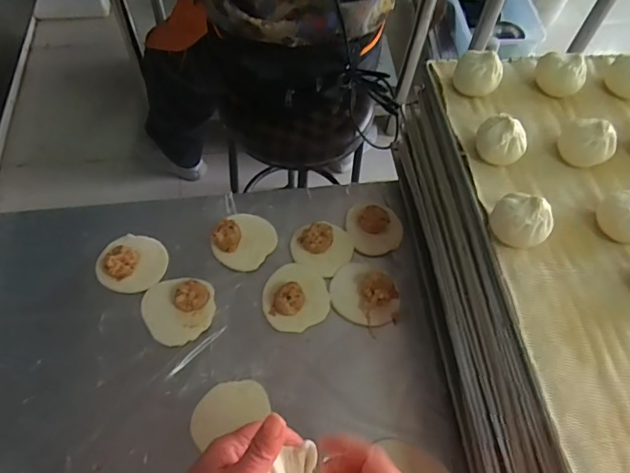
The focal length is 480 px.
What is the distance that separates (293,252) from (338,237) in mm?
67

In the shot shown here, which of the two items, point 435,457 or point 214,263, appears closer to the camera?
point 435,457

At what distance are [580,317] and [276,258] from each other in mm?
368

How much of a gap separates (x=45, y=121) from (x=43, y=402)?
1575 mm

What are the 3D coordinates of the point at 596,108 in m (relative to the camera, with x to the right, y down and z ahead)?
(0.344, -0.156, 0.583)

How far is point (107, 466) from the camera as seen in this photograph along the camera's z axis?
1.667 feet

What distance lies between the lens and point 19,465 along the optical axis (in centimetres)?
51.4

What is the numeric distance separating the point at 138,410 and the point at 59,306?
0.18 meters

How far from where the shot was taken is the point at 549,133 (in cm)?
55.5

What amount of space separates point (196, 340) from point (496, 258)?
36.3cm

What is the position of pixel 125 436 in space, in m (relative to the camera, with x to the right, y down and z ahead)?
(-0.209, 0.220, 0.526)

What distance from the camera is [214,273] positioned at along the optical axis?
25.04 inches

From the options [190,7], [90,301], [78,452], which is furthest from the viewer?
[190,7]

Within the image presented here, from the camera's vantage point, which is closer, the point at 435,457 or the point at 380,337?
the point at 435,457

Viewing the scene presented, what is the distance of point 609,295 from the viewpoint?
0.45m

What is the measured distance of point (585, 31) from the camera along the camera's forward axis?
1460 millimetres

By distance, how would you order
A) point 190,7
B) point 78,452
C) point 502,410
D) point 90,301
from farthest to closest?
point 190,7 > point 90,301 > point 78,452 > point 502,410

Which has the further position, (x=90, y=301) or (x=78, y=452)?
(x=90, y=301)

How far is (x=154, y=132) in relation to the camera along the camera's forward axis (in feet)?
5.03

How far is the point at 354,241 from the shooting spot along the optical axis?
665 mm

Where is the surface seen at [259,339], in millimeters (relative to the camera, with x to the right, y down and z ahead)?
(-70, 129, 595)

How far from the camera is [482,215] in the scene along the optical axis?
481 mm

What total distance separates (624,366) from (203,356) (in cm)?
43.5
